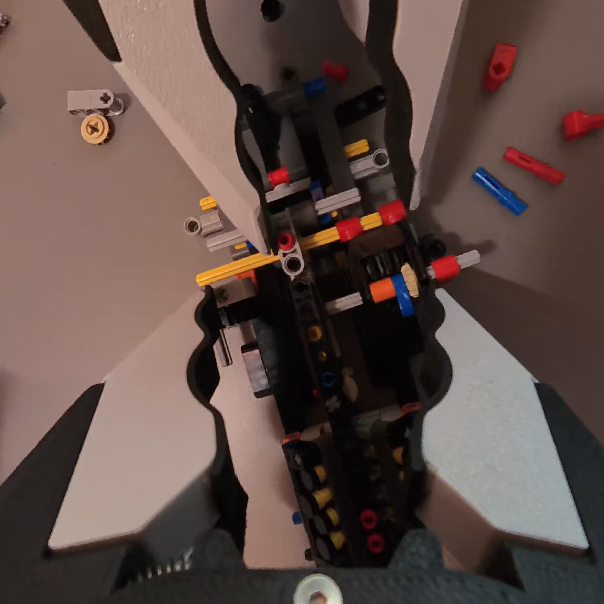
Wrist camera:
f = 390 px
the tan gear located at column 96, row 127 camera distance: 7.3 inches
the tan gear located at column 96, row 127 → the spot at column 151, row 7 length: 4.5 inches
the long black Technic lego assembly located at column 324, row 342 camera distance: 5.3 inches
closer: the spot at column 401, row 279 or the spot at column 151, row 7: the spot at column 151, row 7
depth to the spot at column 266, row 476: 6.6 inches
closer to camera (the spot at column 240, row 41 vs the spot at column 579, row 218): the spot at column 579, row 218
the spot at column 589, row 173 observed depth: 5.9 inches
